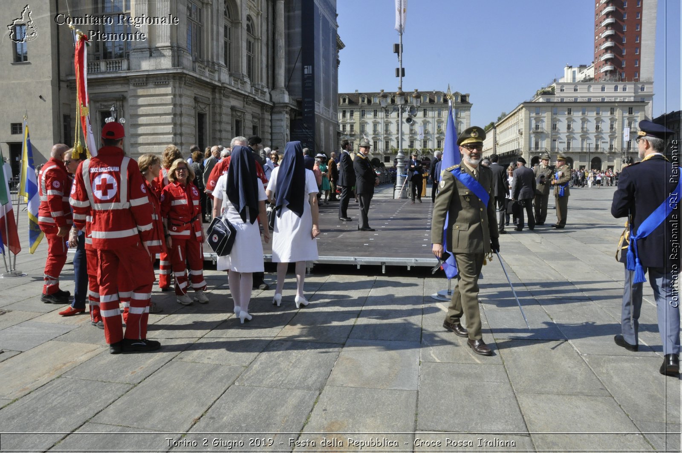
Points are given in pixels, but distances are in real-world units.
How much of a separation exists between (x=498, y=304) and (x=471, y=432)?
3.25 metres

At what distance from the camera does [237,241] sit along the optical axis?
5254 mm

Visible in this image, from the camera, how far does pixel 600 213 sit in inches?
758

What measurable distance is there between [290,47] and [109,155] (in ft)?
136

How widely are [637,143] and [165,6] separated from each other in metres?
26.6

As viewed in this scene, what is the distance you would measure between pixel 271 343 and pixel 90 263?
76.4 inches

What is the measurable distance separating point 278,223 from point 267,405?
2.71 meters

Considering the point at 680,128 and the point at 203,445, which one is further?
the point at 680,128

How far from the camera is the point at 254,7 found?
120 ft

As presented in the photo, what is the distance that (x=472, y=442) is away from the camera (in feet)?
9.87

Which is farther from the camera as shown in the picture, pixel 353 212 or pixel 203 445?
pixel 353 212

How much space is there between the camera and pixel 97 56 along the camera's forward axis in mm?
28375

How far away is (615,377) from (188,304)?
14.8 feet

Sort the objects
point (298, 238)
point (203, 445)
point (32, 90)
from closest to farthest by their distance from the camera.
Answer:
point (203, 445) → point (298, 238) → point (32, 90)

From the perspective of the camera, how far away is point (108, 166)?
441cm

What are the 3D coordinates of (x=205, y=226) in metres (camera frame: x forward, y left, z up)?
(11.93, 3.14, 0.01)

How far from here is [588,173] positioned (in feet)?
197

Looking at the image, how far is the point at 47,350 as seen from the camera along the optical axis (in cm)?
456

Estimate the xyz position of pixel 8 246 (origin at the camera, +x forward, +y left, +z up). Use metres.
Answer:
(7.79, 5.03, -0.31)

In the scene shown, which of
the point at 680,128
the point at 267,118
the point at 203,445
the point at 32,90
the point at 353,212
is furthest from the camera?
the point at 267,118

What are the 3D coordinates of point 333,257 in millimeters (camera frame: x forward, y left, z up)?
(7762, 112, -462)

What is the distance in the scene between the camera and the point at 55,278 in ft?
20.3
